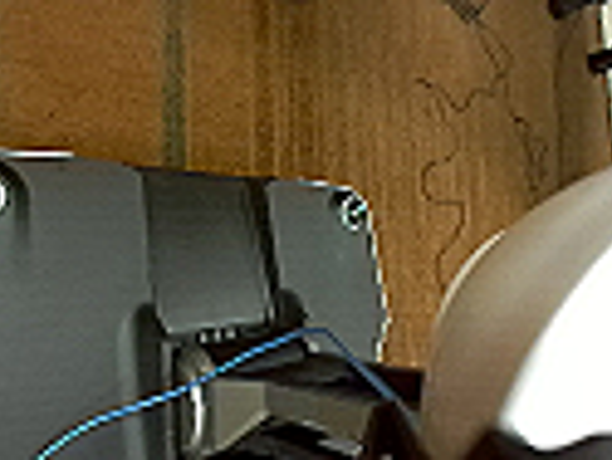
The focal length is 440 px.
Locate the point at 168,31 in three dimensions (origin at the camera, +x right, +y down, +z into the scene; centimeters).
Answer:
(-27.2, -39.8, 91.9)

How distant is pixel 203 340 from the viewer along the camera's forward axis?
1.830ft

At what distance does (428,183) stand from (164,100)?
77.2 centimetres

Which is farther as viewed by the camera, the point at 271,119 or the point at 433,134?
the point at 433,134

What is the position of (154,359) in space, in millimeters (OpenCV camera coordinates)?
(-172, 149, 526)

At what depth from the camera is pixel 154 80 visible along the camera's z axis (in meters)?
0.891

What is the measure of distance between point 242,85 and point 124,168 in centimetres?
52.6

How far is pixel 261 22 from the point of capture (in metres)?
1.039

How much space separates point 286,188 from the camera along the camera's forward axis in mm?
725

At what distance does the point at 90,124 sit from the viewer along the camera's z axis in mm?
818

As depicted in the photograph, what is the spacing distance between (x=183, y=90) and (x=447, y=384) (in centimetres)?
91.5

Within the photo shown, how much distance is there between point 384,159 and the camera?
119.4cm

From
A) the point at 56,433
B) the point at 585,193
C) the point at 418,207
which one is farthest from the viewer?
the point at 418,207

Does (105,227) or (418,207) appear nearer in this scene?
(105,227)

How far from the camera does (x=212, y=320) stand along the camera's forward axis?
1.944 feet

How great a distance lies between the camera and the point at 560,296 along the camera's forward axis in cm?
10.3

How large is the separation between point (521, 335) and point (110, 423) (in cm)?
49.8
